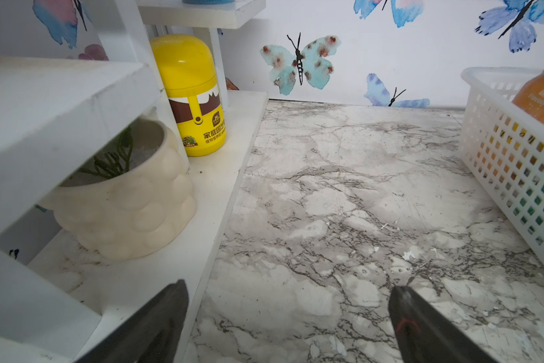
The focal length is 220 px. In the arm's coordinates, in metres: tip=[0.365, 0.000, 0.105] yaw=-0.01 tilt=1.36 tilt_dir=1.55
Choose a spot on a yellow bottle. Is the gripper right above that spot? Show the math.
Yellow bottle: at (182, 54)
Going straight down, the gripper lands at: (284, 358)
Offset right in the image ~ -0.106 m
Offset up in the image ~ 0.201 m
Image right, in the arm's axes = (cos(yaw), sin(yaw)) = (cos(-0.01), sin(-0.01)) = (1.000, -0.010)
Image up, in the arm's axes = (-sin(yaw), cos(yaw)) = (0.010, 1.000)
Move = offset right * image right + offset up * image up = -0.106 * (1.000, -0.010) + 0.201 * (0.010, 1.000) = (-0.104, 0.202) m
New position = tip + move = (0.365, 0.000) + (-0.104, 0.202) = (0.261, 0.202) m
Distance to move = sqrt((-0.104)**2 + 0.202**2) = 0.227 m
Lined up (within 0.02 m)? 0.227 >= 0.02, so no
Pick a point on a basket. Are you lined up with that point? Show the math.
Basket: at (537, 176)
Going straight down, the gripper lands at: (284, 358)
Offset right in the image ~ 0.224 m
Offset up in the image ~ 0.105 m
Image right, in the arm's axes = (cos(yaw), sin(yaw)) = (cos(-0.01), sin(-0.01)) = (1.000, -0.010)
Image up, in the arm's axes = (-sin(yaw), cos(yaw)) = (0.010, 1.000)
Move = offset right * image right + offset up * image up = 0.224 * (1.000, -0.010) + 0.105 * (0.010, 1.000) = (0.225, 0.103) m
New position = tip + move = (0.365, 0.000) + (0.225, 0.103) = (0.590, 0.103) m
Distance to move = sqrt(0.225**2 + 0.103**2) = 0.247 m
Lined up (within 0.02 m)? 0.247 >= 0.02, so no
